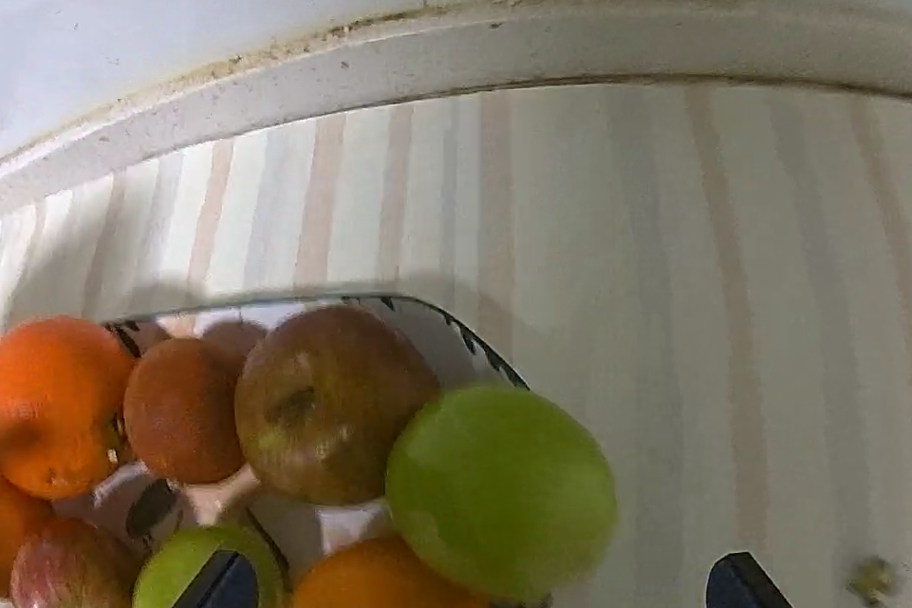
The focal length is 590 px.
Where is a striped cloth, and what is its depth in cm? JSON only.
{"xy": [817, 358], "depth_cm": 19.9}
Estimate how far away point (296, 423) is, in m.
0.16
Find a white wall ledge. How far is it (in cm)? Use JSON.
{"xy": [580, 54], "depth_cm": 22.9}
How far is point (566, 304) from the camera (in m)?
0.22
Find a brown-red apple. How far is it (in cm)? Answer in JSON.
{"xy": [333, 406], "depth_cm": 16.1}
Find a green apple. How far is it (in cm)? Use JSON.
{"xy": [499, 491], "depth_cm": 13.5}
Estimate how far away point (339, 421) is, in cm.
16.0
